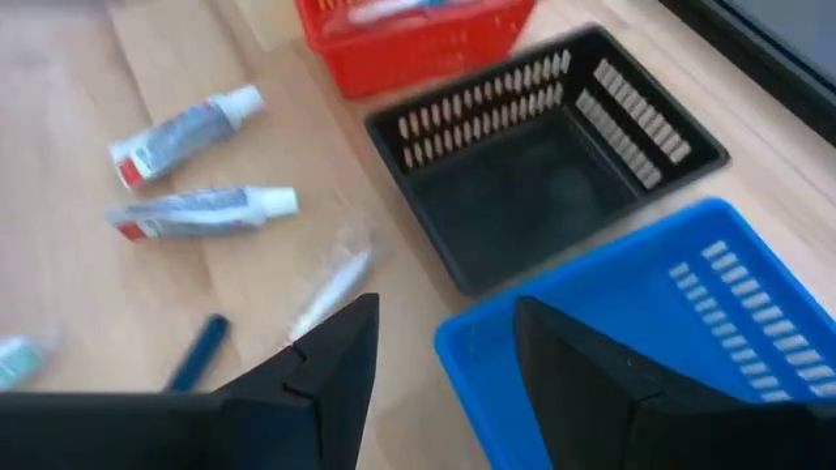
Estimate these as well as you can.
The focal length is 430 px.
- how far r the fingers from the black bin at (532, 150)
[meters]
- 0.191 meters.
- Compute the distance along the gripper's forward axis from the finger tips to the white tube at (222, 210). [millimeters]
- 133 millimeters.
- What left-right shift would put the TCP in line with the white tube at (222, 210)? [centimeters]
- Left by 11.9 centimeters.
